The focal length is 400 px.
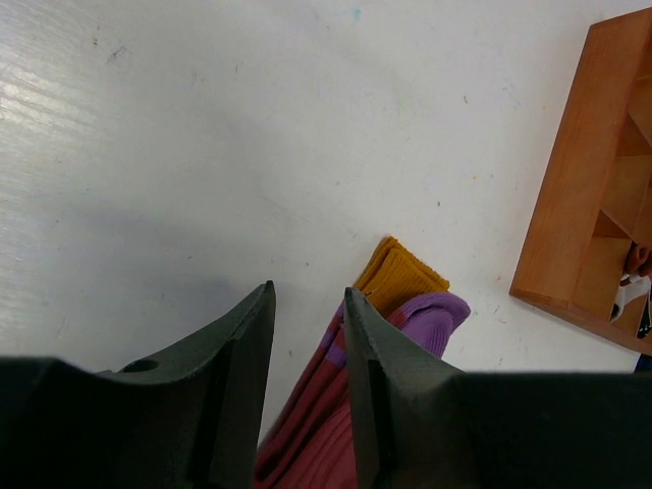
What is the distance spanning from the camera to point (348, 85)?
221 millimetres

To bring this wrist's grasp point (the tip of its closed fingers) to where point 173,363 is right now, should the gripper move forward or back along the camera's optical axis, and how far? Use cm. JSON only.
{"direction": "back", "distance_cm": 7.3}

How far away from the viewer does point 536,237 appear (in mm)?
341

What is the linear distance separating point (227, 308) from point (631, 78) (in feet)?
1.180

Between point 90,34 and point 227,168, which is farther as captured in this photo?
point 227,168

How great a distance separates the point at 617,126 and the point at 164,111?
339mm

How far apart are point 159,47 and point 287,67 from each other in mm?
61

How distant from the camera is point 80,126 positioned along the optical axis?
0.504 feet

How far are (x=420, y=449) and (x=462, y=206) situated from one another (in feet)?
0.871

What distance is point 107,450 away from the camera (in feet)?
0.147

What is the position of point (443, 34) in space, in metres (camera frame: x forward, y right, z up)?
(0.258, 0.078, 0.139)

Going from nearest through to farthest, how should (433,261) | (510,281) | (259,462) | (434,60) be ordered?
(259,462) → (434,60) → (433,261) → (510,281)

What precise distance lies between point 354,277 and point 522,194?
7.36 inches

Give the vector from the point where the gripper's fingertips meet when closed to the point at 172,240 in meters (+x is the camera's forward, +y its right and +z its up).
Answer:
(0.030, -0.063, 0.020)

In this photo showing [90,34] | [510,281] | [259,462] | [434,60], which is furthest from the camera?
[510,281]

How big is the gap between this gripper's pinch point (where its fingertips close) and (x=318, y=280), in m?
0.079

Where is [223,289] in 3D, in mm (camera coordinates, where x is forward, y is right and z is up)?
(196, -50, -21)

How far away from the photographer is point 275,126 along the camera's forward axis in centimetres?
20.0

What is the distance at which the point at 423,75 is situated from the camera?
253mm

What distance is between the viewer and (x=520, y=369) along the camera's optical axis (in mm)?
377

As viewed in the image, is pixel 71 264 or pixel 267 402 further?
pixel 267 402

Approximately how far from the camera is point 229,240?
0.195 meters

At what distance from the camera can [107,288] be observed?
0.167 metres

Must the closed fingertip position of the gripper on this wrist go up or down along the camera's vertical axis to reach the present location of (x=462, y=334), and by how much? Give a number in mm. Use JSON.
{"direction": "down", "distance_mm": 52}

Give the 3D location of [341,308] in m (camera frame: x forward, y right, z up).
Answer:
(0.240, 0.010, -0.037)

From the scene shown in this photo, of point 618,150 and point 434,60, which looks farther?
point 618,150

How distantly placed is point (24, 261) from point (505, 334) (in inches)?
13.77
